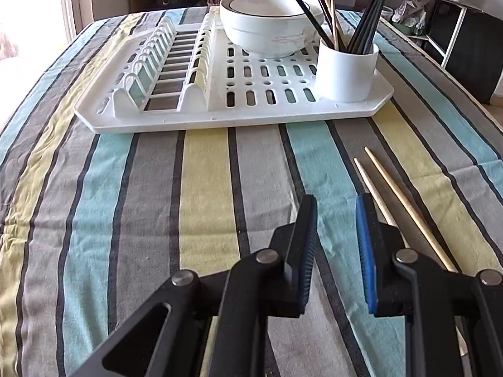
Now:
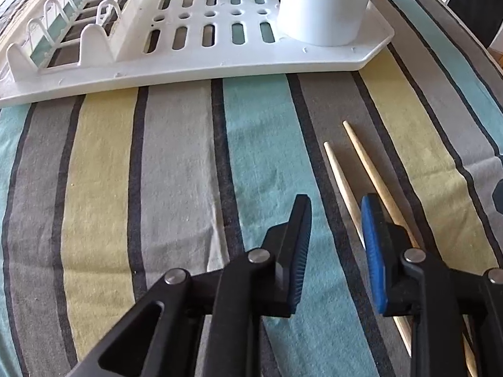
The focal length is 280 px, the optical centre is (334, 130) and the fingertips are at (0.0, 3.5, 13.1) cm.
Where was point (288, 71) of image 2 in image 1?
[327, 118]
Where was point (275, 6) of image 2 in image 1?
[311, 77]
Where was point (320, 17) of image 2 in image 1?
[343, 84]
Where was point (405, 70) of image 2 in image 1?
[404, 114]
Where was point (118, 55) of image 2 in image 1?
[209, 107]
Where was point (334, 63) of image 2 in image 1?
[355, 112]
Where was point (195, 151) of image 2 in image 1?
[275, 164]
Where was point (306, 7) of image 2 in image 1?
[334, 78]
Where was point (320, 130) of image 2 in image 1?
[351, 152]
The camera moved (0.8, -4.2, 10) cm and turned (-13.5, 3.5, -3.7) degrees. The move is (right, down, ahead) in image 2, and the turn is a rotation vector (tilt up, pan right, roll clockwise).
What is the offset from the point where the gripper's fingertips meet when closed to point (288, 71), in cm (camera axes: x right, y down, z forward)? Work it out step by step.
Match in image 1: (327, 118)
Lens distortion: small
Corrected for the turn = (327, 118) rotated by (13.5, -3.5, 3.7) degrees = (312, 49)
Shift in x = 312 − 288 = 24 px
Pixels from centre = 312 − 334 = -22 px
Depth = (focal length × move right − pixels from centre × move ahead) ÷ shift = (280 × 0.8 − (-22) × 10) ÷ 24 = (224 − (-220)) ÷ 24 = 444 ÷ 24 = 18.5 cm
Right of the camera = (x − centre x) × depth ÷ focal length = (288 − 334) × 18.5 ÷ 280 = -3.0 cm
Down from the camera = (y − centre y) × depth ÷ focal length = (71 − 130) × 18.5 ÷ 280 = -3.9 cm
Offset = (right, down, depth) − fingertips = (-3.0, -3.9, 18.5) − (0.0, 3.5, 13.1) = (-3.0, -7.4, 5.4) cm
Would the fingertips close on that exact spot? no
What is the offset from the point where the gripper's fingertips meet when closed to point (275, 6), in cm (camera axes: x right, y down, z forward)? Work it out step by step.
Match in image 1: (311, 77)
Lens distortion: too large to triangulate
Depth ≈ 22.9 cm
Right of the camera ≈ -5.3 cm
Down from the camera ≈ -11.1 cm
Offset = (right, down, depth) − fingertips = (-5.3, -11.1, 22.9) − (0.0, 3.5, 13.1) = (-5.3, -14.6, 9.8) cm
Would the fingertips close on that exact spot? no
